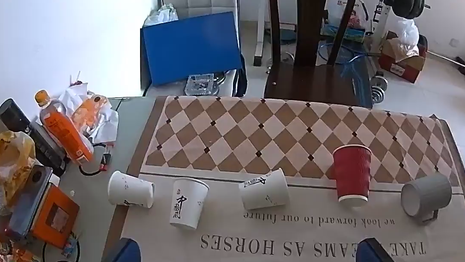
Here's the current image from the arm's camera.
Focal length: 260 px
The estimated width of the white paper cup at pixel <191, 192> is 0.06 m.
The estimated length of the white paper cup at pixel <191, 192> is 0.09 m.
In this image, the depth of the orange bottle is roughly 0.45 m.
